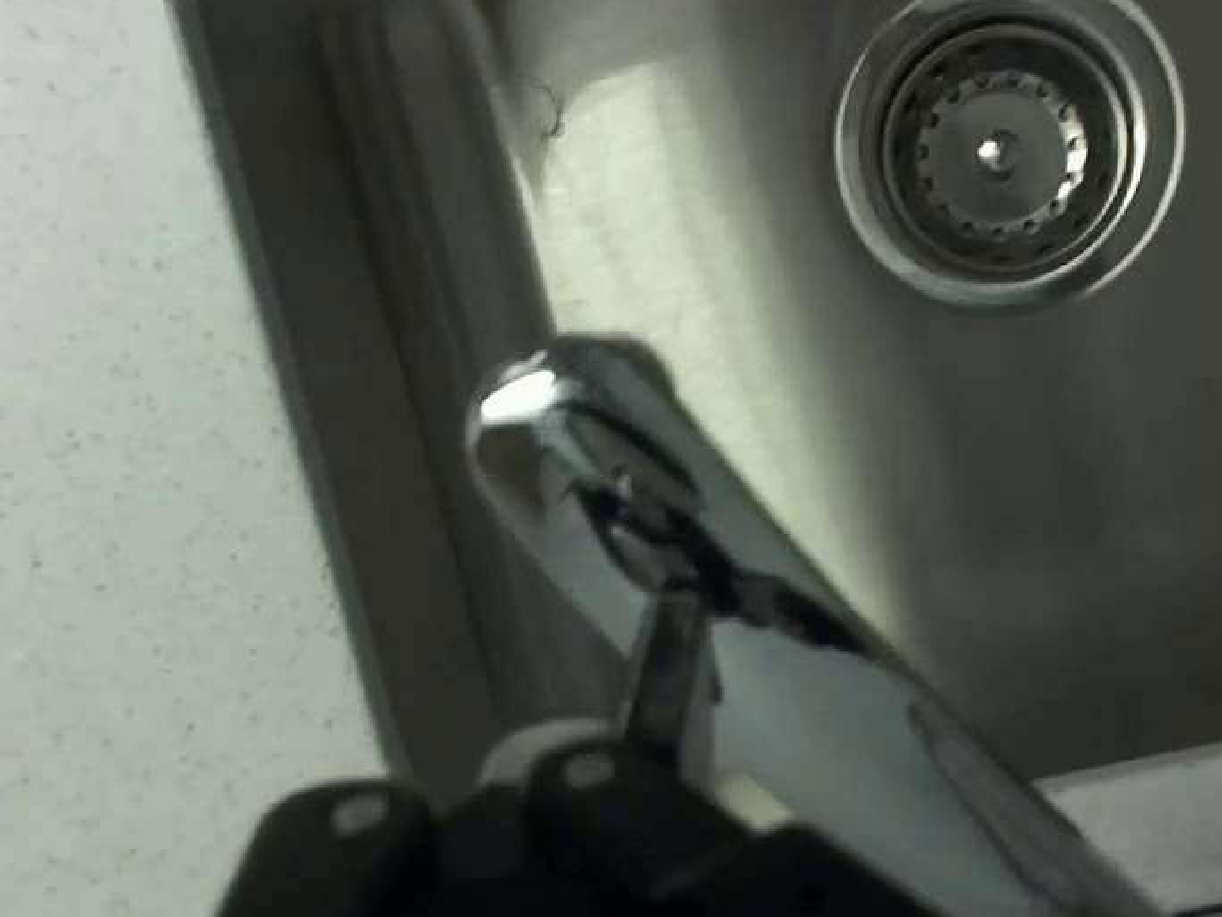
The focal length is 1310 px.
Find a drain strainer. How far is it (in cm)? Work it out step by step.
Pixel: (1010, 143)
Opposite edges: (838, 169), (1180, 105)
Apparent size = √((1180 - 838)² + (169 - 105)²) = 348 px
Actual size ≈ 11.7 cm
Distance = focal length × actual size / apparent size = 1310 × 11.7 / 348 = 44.0 cm
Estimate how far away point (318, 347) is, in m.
0.344
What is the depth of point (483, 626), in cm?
42.8
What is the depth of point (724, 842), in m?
0.099
